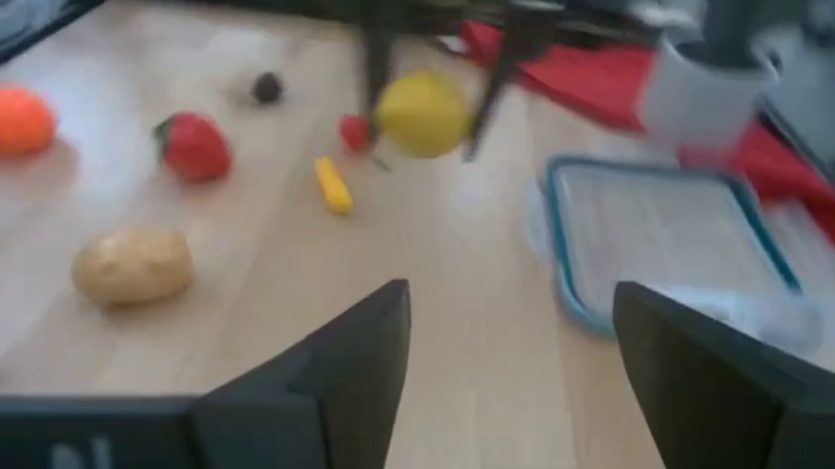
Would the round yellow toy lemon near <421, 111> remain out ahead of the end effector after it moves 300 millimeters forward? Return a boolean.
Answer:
false
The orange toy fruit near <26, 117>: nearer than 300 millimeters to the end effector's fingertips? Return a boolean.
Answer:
false
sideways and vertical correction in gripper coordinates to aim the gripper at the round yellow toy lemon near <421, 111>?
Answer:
To center the round yellow toy lemon near <421, 111> on the tool axis, the gripper moves 29 millimeters to the left and 31 millimeters up.
